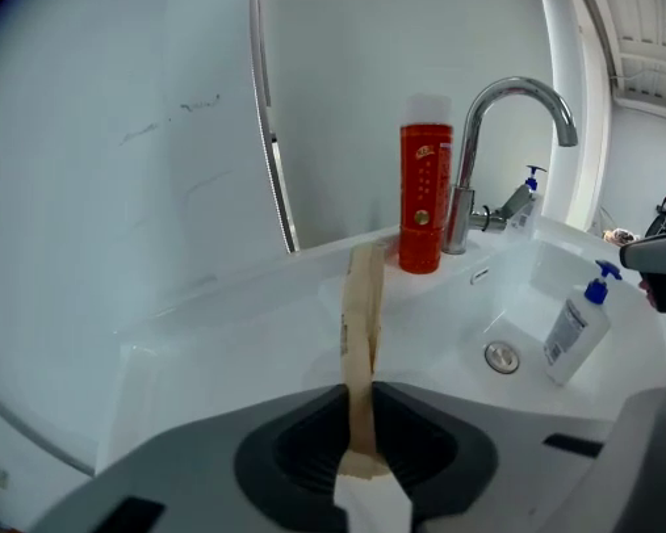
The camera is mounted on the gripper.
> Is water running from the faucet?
No
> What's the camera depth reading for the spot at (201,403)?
Around 14.4 cm.
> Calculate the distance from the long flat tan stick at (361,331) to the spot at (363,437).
My estimate is 6.3 cm.
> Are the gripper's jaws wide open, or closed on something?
Closed on something
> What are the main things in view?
Sink, faucet, red bottle, pump bottle, mirror, tan strip, gripper
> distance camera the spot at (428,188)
About 19.1 cm from the camera.
